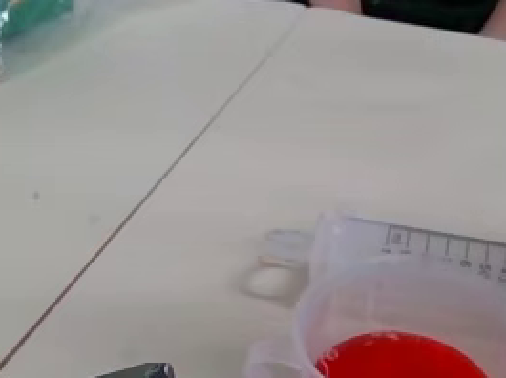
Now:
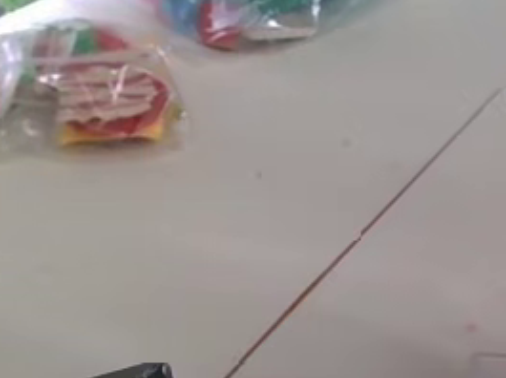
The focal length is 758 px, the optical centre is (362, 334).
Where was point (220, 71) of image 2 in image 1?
out of view
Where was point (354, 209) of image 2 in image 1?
[46, 274]
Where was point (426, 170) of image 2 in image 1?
[132, 219]
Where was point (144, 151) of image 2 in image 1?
out of view
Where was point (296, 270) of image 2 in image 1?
out of view
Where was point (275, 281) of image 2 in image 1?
out of view
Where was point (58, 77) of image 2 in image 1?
out of view
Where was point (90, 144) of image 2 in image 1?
out of view
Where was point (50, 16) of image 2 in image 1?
out of view
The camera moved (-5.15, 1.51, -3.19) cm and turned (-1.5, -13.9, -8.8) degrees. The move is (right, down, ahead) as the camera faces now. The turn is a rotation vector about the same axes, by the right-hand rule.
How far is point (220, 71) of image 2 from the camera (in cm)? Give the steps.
Match in image 1: out of view, so can't triangulate
Depth ~ 54.8 cm
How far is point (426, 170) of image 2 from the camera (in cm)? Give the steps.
Match in image 1: (132, 219)
Lens distortion: small
Without the rotation = (132, 219) rotated by (1.5, 13.9, 8.8) degrees = (342, 185)
Shift in x = 342 - 426 = -84 px
Pixels from centre = 342 - 362 = -20 px
Depth = (focal length * move right - pixels from centre * move ahead) / shift = (758 * (-5.15) - (-20) * (-3.19)) / (-84) = (-3903.7 - 63.8) / (-84) = -3967.5 / (-84) = 47.2 cm
